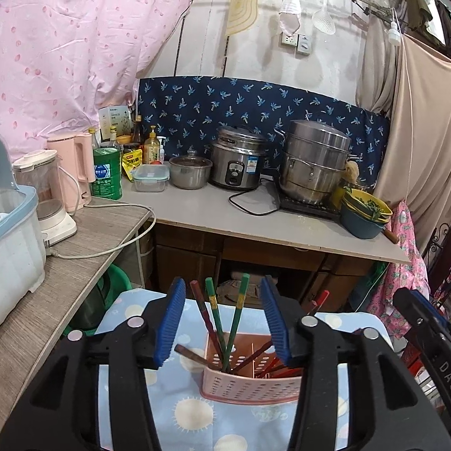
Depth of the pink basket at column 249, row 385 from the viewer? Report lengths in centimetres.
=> 20.9 cm.
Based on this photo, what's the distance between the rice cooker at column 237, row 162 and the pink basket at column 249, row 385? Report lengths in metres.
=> 0.796 m.
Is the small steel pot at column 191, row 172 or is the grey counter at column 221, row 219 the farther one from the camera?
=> The small steel pot.
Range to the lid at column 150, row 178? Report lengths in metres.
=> 0.777 m.
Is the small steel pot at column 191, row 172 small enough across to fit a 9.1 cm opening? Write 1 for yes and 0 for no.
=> 0
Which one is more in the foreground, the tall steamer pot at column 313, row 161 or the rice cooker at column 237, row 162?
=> The tall steamer pot.
